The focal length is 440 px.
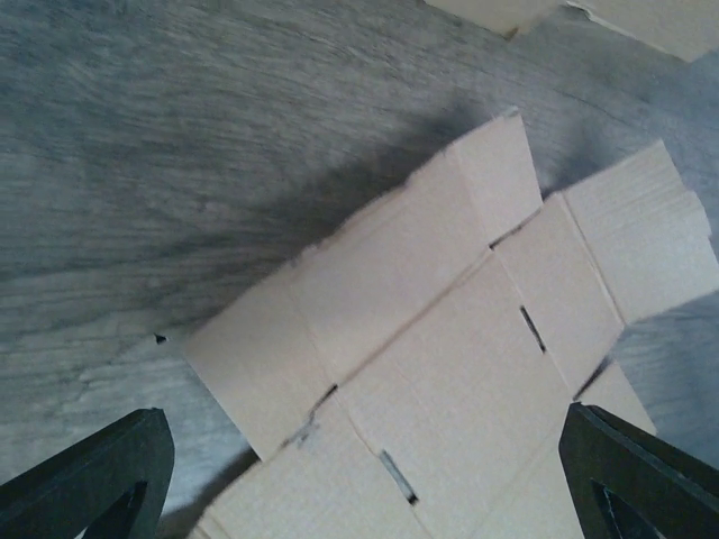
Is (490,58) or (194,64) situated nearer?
(194,64)

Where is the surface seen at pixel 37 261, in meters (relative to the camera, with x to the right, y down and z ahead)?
(-0.106, -0.004, 0.141)

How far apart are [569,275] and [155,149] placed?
0.22 m

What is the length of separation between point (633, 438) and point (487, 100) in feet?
0.68

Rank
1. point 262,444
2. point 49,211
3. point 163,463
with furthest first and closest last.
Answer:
point 262,444 → point 49,211 → point 163,463

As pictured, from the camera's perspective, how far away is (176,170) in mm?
163

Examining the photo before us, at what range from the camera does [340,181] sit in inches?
7.65

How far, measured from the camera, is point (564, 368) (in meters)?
0.25

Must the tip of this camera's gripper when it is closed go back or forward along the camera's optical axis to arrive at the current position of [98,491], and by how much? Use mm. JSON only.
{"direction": "back", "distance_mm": 25}

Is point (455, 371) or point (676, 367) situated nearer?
point (455, 371)

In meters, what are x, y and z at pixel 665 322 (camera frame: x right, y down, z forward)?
(0.205, 0.034, 0.295)

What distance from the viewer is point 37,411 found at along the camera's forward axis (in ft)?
0.45

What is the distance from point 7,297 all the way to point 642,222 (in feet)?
0.98

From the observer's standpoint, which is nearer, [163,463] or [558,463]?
[163,463]

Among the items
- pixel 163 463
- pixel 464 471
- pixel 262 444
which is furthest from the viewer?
pixel 464 471

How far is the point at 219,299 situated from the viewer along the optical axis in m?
0.17

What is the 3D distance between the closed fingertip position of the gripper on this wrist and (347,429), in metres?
0.09

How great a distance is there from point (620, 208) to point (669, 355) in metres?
0.11

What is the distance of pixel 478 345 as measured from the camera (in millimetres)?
220

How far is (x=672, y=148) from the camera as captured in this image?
32.1 cm

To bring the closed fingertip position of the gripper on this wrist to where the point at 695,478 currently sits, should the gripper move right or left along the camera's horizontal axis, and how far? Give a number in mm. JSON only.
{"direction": "right", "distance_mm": 46}

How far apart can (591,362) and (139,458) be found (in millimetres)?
249

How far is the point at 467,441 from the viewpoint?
0.21 m

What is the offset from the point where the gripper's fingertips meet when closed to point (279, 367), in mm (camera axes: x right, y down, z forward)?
(-33, 2, 74)

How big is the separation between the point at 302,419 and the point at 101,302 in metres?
0.09

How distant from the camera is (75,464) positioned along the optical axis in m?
0.07

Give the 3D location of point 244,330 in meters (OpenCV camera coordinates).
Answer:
(-0.044, 0.021, 0.163)
